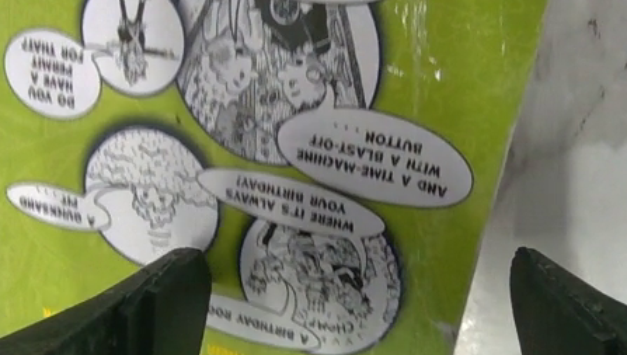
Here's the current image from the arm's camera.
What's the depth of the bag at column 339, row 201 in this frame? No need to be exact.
not in view

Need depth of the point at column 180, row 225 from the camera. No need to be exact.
16 centimeters

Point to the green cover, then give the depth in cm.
column 258, row 126, 14 centimeters

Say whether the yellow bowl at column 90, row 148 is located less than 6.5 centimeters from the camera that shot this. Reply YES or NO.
yellow bowl not found

